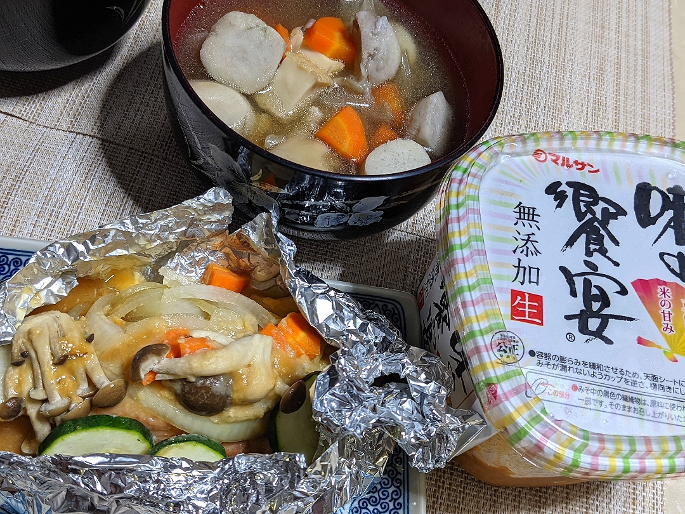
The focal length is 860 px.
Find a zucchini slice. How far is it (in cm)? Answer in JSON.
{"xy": [97, 437], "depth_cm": 29.1}
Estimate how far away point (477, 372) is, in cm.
29.4
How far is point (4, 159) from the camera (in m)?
0.380
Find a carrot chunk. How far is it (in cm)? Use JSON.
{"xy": [295, 336], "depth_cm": 32.8}
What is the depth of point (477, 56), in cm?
37.2
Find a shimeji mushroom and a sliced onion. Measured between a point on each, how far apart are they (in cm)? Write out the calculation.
Shimeji mushroom: at (215, 365), depth ≈ 30.2 cm
Sliced onion: at (196, 419), depth ≈ 31.1 cm
Offset in the image plane ≈ 2.2 cm
Depth offset = 31.1 − 30.2 = 0.9 cm
Straight-line distance = √(offset in the image plane² + depth offset²) = √(2.2² + 0.9²) = 2.4 cm
